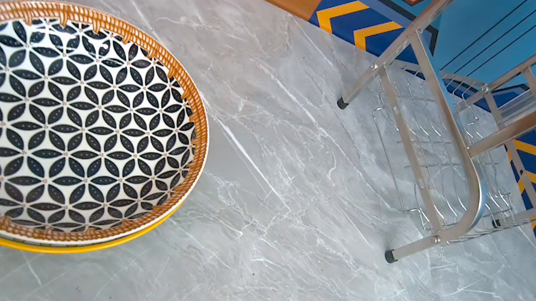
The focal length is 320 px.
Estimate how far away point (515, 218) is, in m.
0.55
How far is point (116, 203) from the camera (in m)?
0.27
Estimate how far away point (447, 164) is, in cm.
59.2
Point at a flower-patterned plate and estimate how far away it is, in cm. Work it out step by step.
Pixel: (47, 125)
Edge pixels: (32, 250), (63, 2)
Apparent size = sqrt((63 - 32)^2 + (250 - 2)^2) = 250 px
True size: about 20.4 cm
Depth = focal length * true size / apparent size = 320 * 20.4 / 250 = 26.1 cm
